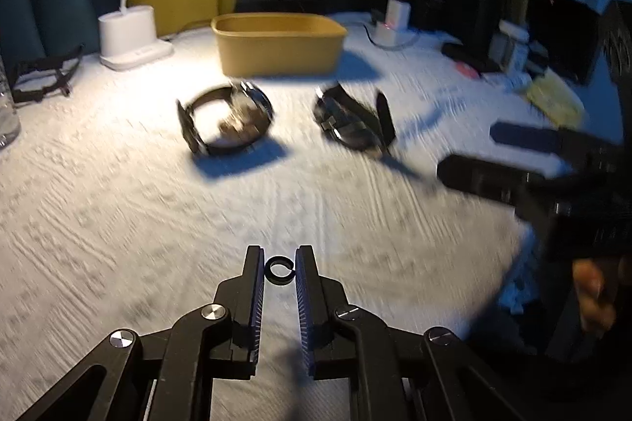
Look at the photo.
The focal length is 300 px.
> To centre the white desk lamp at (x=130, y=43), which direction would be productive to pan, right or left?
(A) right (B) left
B
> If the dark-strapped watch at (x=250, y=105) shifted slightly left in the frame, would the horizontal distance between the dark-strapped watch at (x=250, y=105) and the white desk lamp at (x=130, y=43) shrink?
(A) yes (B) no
A
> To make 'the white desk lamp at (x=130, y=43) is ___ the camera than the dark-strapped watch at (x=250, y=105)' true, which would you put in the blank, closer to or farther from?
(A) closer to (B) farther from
B
